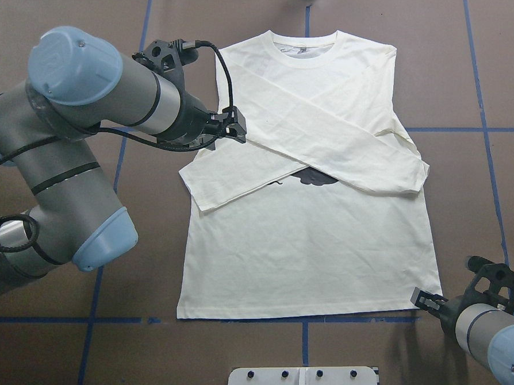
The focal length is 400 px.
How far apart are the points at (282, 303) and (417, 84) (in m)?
0.57
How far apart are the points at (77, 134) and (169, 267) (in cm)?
41.6
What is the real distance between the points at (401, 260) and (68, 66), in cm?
63.7
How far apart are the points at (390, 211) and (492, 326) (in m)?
0.36
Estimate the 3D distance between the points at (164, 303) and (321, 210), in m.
0.35
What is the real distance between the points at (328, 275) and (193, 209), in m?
0.30
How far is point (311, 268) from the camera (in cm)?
78.8
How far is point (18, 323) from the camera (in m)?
0.75
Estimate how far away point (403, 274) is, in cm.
78.8
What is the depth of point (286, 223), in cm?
81.9
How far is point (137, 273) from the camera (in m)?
0.79
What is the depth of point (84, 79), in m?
0.39
